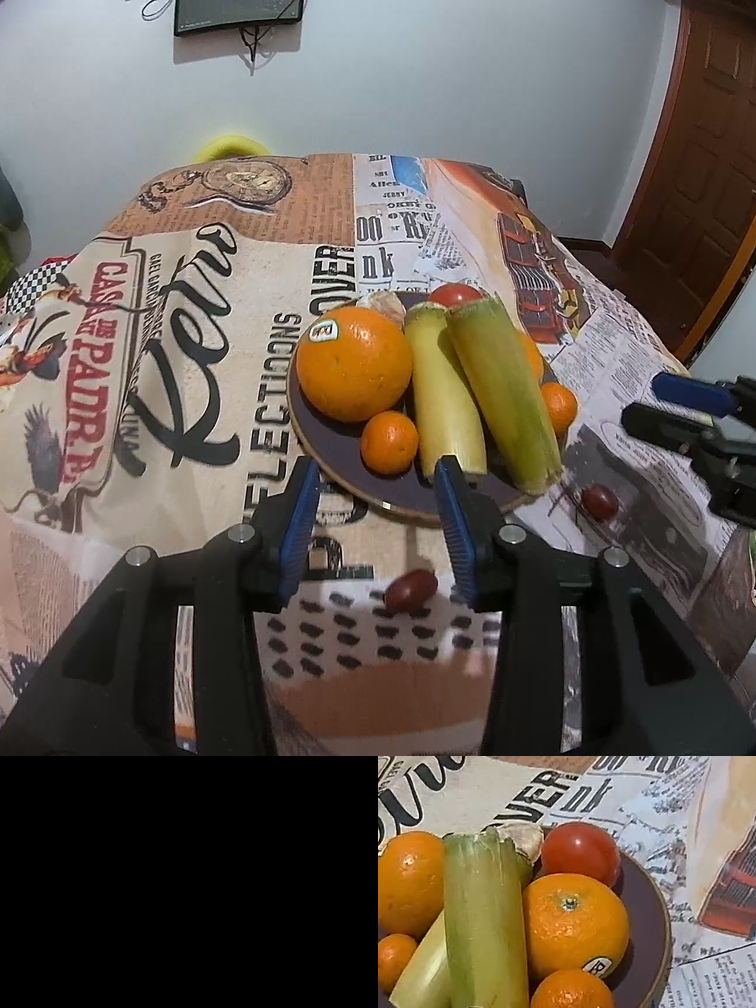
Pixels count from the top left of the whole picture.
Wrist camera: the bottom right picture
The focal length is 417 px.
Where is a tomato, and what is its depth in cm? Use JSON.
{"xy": [581, 854], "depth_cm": 23.8}
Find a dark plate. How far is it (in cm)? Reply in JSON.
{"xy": [649, 904], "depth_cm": 24.4}
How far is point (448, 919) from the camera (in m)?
0.177
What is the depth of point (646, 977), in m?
0.211
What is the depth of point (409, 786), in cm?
37.7
